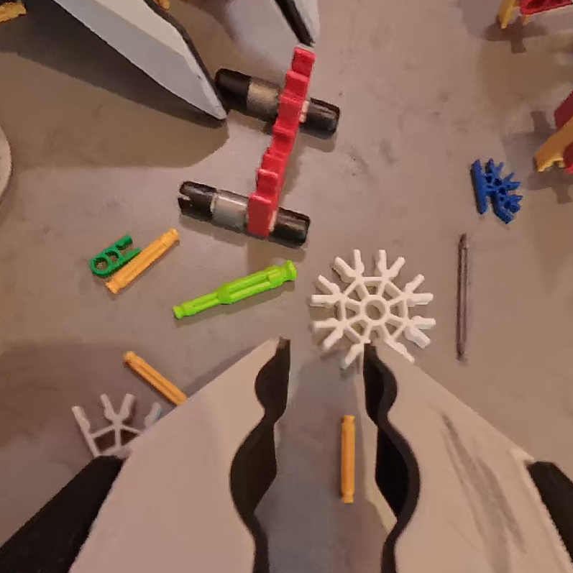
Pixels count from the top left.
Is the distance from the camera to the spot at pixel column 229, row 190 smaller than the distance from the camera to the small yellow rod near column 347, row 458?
no
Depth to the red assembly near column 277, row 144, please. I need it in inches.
7.2 inches
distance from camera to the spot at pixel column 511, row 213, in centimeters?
19.6 centimeters
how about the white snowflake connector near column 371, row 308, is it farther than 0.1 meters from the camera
yes
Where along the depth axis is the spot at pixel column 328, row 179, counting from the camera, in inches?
7.6 inches
